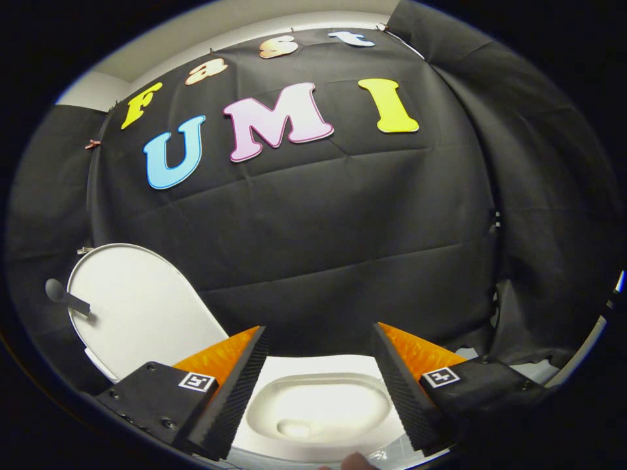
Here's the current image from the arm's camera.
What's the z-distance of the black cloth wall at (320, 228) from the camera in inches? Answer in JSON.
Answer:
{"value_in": 25.3}
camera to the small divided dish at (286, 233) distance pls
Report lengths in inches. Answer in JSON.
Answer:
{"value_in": null}
